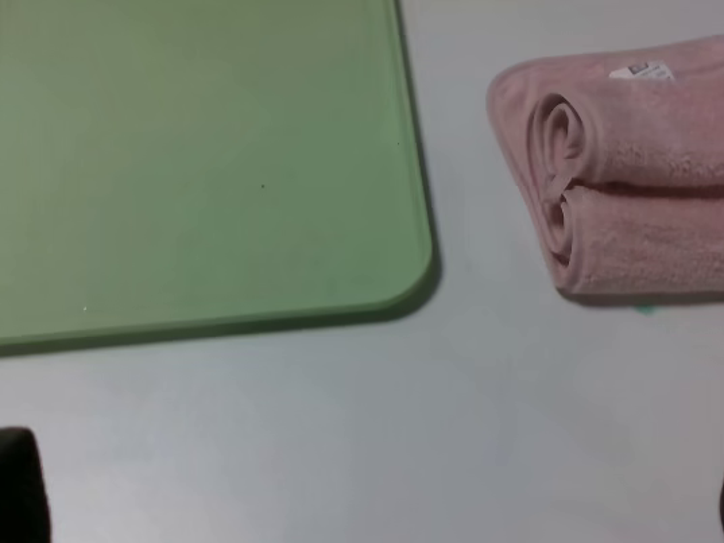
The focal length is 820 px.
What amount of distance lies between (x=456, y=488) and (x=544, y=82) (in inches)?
9.44

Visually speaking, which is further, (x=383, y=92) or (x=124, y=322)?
(x=383, y=92)

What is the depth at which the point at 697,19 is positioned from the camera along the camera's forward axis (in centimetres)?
50.5

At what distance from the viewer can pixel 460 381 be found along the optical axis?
0.38 m

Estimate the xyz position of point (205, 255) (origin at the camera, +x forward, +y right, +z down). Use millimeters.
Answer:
(422, -81, -8)

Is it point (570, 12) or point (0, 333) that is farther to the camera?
point (570, 12)

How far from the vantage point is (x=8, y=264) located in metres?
0.42

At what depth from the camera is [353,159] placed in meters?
0.45

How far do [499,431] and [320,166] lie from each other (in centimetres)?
17.6

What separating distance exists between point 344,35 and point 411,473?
28.0cm

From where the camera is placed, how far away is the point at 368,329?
39.7 cm

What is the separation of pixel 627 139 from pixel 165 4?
308mm

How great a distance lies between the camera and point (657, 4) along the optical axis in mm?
514

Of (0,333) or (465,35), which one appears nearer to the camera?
(0,333)

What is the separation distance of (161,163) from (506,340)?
21.4 centimetres

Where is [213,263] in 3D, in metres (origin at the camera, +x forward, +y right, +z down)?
(0.419, -0.076, -0.004)

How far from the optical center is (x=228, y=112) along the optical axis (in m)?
0.48

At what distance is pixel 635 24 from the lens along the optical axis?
505 mm

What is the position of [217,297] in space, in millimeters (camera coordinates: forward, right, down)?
(407, -72, 13)

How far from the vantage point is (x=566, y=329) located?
0.39 metres

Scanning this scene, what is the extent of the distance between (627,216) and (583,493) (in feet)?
0.43
